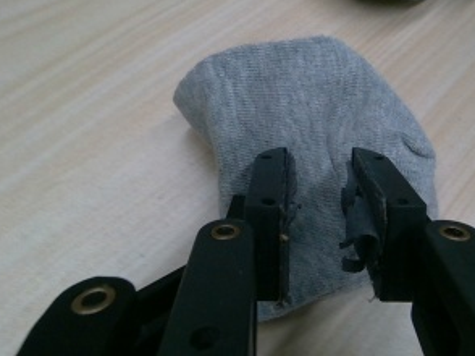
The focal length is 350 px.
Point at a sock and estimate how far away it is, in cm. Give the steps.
Pixel: (294, 94)
Endpoints: (271, 43), (365, 282)
Size in pixels = √((365 − 271)² + (282 − 43)²) = 257 px
True size ≈ 7.1 cm
Depth = focal length × true size / size in pixels = 350 × 7.1 / 257 = 9.7 cm
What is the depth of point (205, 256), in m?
0.060
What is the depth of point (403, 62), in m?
0.154
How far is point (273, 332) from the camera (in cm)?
9.4
